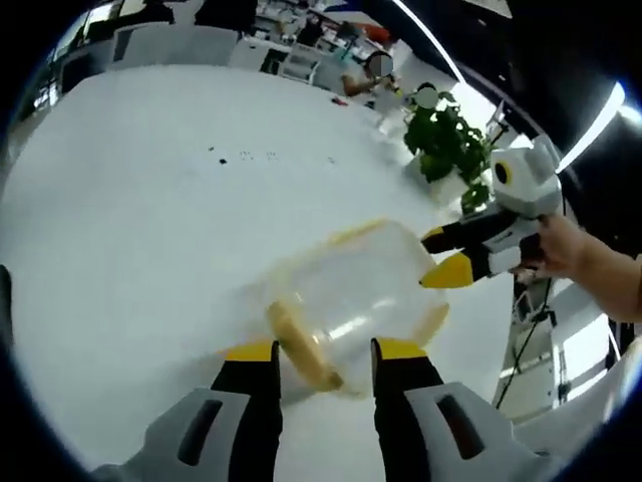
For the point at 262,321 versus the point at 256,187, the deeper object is the point at 256,187.
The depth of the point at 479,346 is 12.1 in.
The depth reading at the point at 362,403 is 6.4 in.
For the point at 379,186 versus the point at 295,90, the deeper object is the point at 295,90.
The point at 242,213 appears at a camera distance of 8.7 in.
